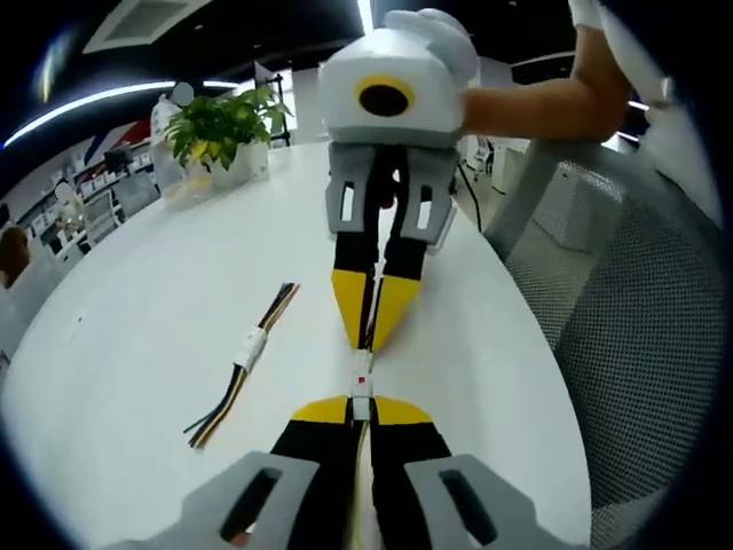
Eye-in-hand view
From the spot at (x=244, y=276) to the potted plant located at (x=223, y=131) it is 52.8 cm.
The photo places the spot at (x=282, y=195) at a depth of 45.9 cm.
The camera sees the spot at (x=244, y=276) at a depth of 23.4 cm.
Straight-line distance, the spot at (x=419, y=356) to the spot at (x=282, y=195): 43.7 cm.
